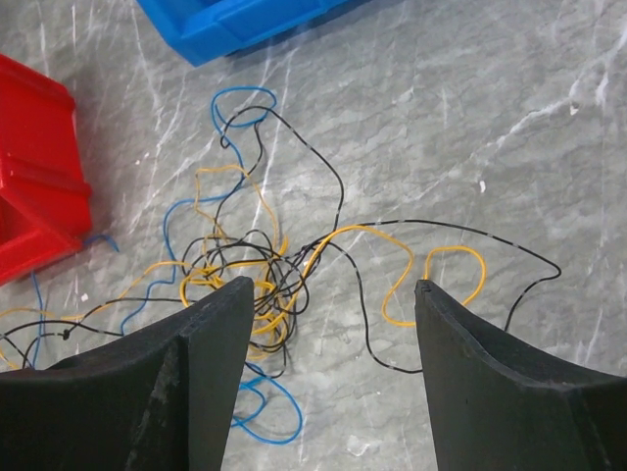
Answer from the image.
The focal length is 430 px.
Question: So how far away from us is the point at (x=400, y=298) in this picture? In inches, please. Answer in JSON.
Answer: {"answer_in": 10.8}

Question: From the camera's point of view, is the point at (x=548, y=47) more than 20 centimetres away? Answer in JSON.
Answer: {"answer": true}

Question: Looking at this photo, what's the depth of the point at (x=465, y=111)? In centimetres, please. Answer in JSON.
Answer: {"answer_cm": 27.6}

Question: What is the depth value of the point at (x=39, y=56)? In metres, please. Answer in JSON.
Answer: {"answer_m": 0.441}

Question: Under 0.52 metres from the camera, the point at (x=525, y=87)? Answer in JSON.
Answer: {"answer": true}

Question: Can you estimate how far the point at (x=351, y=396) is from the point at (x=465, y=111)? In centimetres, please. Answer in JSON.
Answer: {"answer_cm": 20.4}

